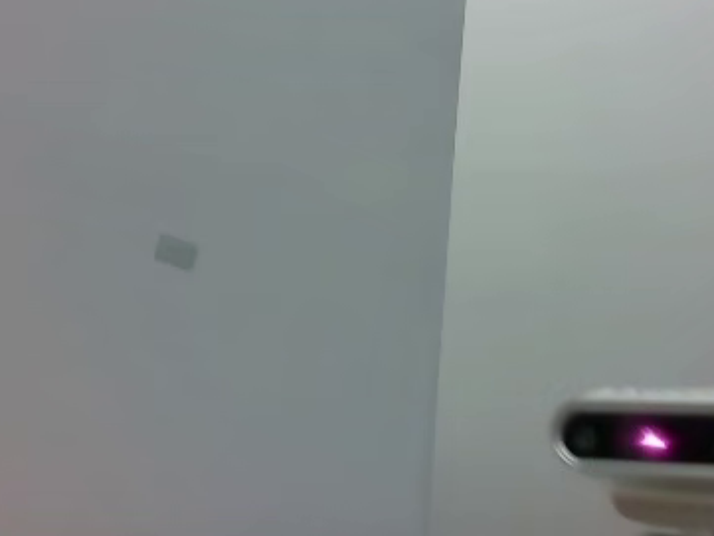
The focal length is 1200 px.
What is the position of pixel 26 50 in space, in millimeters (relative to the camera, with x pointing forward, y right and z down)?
(865, -241, -160)

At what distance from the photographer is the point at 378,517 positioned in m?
0.879

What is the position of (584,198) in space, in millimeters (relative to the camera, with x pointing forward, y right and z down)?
(2694, 497, -153)

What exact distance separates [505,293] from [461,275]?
104 mm

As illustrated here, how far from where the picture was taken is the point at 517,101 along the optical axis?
257.7cm

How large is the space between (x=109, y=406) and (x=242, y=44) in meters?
0.282

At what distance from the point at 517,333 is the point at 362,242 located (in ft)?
6.173

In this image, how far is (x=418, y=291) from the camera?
0.889m

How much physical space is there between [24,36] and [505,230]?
1.922 metres

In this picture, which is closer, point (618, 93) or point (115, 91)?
point (115, 91)

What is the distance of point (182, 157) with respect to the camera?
2.864 ft

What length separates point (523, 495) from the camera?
2.765 meters

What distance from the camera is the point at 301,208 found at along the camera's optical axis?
0.881 metres

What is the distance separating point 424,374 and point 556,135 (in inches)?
70.14

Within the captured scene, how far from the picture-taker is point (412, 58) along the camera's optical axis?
0.893 metres

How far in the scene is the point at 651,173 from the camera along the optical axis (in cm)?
265.9

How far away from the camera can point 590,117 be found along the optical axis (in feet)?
8.488

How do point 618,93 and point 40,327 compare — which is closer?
point 40,327

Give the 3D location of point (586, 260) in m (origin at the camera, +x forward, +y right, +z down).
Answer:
(2.707, 0.503, -0.019)

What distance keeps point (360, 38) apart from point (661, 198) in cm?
190.8
